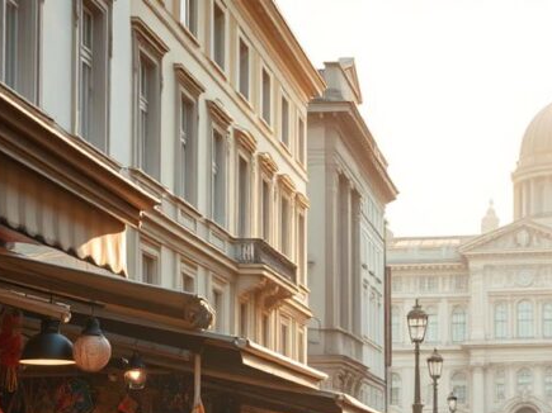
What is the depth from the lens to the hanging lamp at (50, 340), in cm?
1084.4
